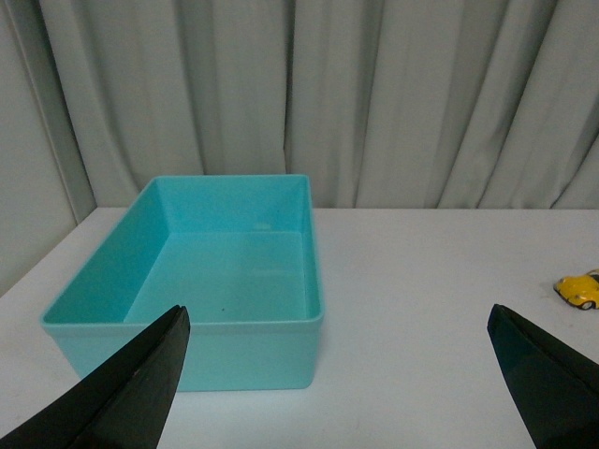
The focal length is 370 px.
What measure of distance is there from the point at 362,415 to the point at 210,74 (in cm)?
48.5

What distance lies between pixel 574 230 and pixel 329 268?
456 millimetres

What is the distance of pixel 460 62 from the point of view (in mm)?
540

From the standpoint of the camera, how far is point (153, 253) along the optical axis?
54.3 cm

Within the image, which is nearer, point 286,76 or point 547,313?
point 547,313

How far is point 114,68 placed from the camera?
0.540 metres

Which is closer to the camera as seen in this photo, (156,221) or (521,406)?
(521,406)

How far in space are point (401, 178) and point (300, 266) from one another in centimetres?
24.0

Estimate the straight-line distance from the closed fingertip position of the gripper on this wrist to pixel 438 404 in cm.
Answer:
31.6

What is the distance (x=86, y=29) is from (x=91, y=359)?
0.445 meters

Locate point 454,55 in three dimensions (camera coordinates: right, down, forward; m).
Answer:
(0.220, -0.248, 0.526)

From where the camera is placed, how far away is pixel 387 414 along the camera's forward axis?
34.5cm

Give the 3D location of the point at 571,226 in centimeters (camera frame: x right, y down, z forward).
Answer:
(48.6, -0.6, 66.1)

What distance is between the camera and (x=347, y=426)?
33.5cm

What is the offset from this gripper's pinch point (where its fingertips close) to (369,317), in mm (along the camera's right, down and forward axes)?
(76, 85, 350)

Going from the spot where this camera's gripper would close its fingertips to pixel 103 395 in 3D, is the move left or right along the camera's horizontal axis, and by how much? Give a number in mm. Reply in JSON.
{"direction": "left", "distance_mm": 44}

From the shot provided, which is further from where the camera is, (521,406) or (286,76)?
(286,76)

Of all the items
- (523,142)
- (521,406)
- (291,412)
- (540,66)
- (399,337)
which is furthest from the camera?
(523,142)

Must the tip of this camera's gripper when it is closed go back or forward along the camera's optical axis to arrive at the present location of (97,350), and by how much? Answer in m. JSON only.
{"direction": "forward", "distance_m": 0.207}

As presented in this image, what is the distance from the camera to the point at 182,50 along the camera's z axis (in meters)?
0.519

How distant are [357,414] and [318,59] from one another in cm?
45.2

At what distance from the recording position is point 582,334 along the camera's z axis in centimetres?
43.7

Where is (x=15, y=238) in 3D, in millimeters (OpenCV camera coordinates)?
(-387, 12, 505)

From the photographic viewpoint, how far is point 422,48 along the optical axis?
52.3 cm

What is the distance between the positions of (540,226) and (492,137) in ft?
0.639

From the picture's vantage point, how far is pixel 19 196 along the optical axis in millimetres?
507

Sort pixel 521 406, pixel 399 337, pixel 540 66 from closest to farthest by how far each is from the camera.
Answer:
1. pixel 521 406
2. pixel 399 337
3. pixel 540 66
